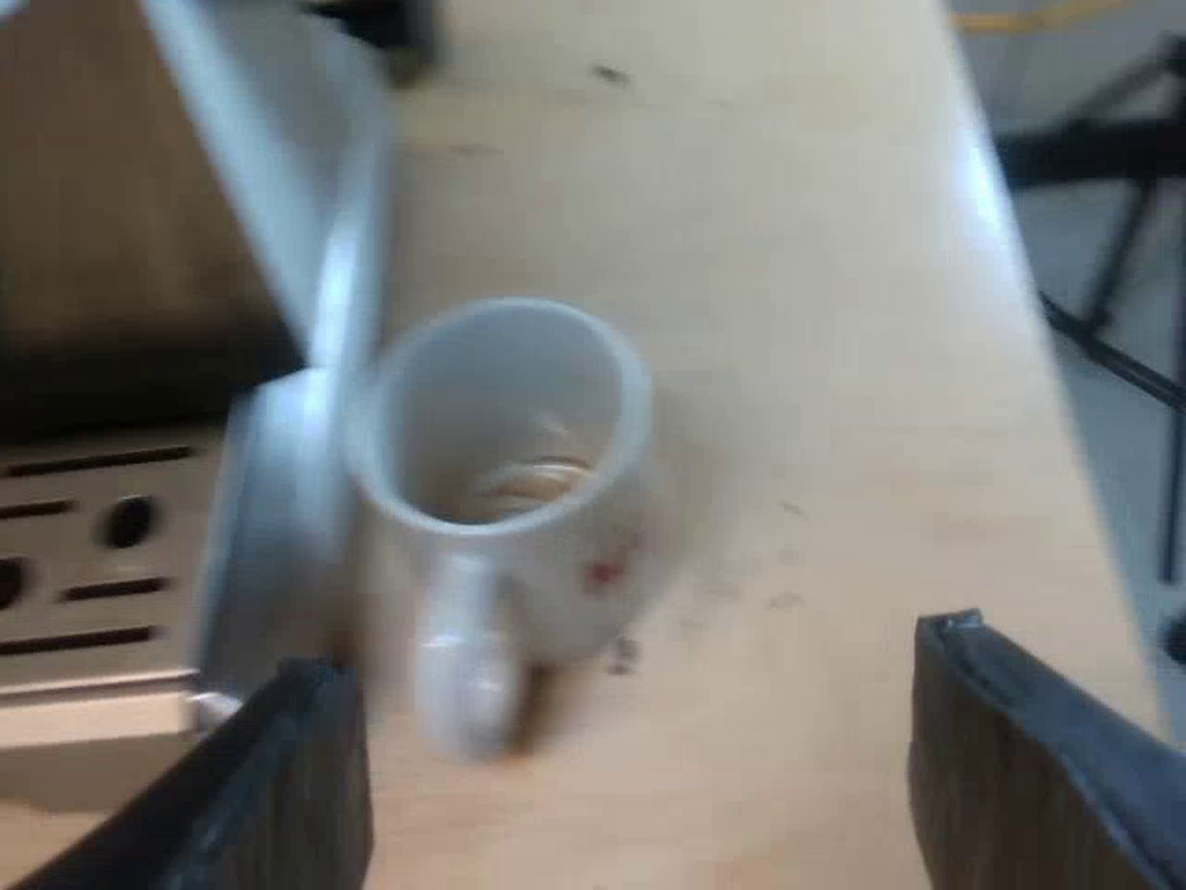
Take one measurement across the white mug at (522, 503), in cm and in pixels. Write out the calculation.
Physical size ≈ 12.0 cm
Edges: (471, 305), (563, 660)
Apparent size = √((563 - 471)² + (660 - 305)²) = 367 px
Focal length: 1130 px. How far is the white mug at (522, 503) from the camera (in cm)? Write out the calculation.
Distance = focal length · physical size / apparent size = 1130 · 12.0 / 367 = 36.9 cm
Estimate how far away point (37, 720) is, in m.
0.328
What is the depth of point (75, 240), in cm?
33.7
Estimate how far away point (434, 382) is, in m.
0.355
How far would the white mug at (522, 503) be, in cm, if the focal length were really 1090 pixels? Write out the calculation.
Distance = focal length · physical size / apparent size = 1090 · 12.0 / 367 = 35.6 cm
